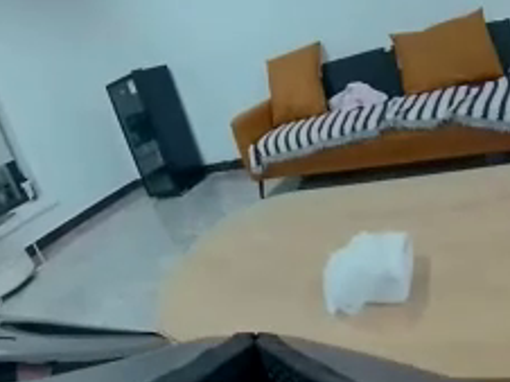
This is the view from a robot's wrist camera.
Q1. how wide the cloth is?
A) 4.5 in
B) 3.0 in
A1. A) 4.5 in

